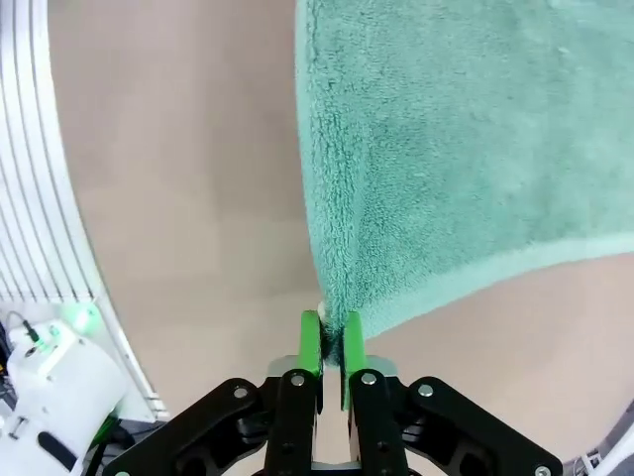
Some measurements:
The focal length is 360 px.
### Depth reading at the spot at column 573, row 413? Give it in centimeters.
32.5

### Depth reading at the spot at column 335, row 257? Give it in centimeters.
14.9

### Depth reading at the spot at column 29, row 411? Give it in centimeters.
29.0

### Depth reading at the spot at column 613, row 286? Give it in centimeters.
23.9

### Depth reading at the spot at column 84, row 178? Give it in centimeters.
19.1

